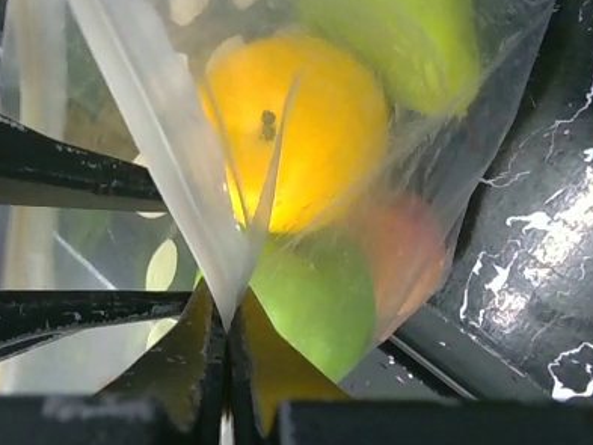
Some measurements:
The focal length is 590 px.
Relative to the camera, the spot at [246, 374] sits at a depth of 8.5 centimetres.
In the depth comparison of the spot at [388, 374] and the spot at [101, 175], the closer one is the spot at [101, 175].
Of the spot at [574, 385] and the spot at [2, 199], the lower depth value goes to the spot at [2, 199].
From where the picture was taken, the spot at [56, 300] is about 11.2 centimetres away.
